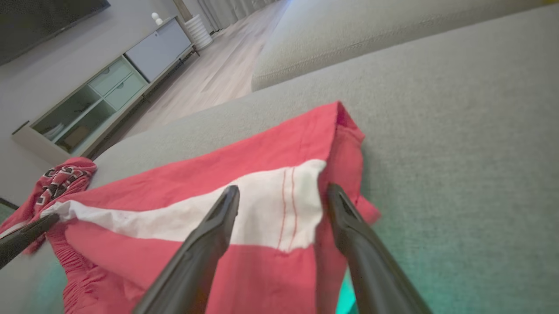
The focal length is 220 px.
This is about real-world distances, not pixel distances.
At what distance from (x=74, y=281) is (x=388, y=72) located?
0.338 meters

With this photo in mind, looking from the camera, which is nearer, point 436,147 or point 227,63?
point 436,147

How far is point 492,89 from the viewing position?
14.9cm

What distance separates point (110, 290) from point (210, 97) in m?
1.615

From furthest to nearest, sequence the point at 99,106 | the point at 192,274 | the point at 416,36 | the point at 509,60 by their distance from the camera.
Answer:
the point at 99,106 > the point at 416,36 > the point at 509,60 > the point at 192,274

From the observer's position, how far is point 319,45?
17.04 inches

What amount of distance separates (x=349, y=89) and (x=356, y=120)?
57 millimetres

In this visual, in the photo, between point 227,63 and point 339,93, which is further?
point 227,63

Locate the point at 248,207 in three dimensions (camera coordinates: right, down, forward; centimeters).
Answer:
(-1.7, 1.8, 11.4)

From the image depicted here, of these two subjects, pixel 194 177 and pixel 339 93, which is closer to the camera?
pixel 194 177

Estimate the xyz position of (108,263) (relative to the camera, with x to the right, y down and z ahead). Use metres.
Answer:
(-0.125, 0.065, 0.153)

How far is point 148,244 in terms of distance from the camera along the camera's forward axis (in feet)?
0.494

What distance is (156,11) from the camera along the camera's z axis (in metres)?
2.594

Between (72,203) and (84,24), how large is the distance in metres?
2.787

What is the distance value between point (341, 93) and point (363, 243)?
0.618 feet

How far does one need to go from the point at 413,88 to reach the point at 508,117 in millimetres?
71

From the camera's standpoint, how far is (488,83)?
0.507ft

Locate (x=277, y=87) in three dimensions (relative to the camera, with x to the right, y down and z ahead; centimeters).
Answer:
(-0.3, -12.7, 31.3)

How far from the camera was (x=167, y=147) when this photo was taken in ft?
1.078

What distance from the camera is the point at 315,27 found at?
46.4cm

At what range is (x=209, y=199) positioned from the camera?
0.460 ft

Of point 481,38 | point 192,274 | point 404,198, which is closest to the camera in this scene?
point 192,274

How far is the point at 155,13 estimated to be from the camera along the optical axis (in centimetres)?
247.0
